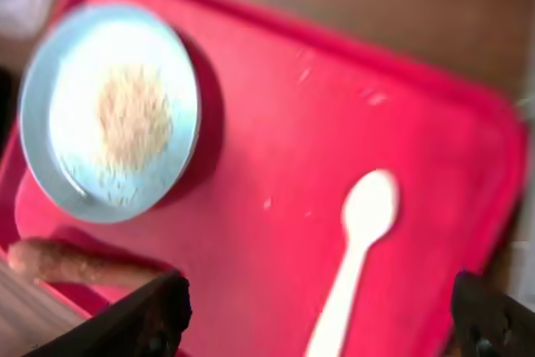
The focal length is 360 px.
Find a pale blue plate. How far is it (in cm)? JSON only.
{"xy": [114, 33], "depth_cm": 31.5}
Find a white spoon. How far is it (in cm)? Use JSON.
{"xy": [370, 206], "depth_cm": 25.8}
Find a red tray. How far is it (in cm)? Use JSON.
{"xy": [326, 110], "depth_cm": 27.4}
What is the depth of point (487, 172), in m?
0.245
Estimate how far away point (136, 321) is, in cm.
6.9
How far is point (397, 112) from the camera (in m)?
0.261
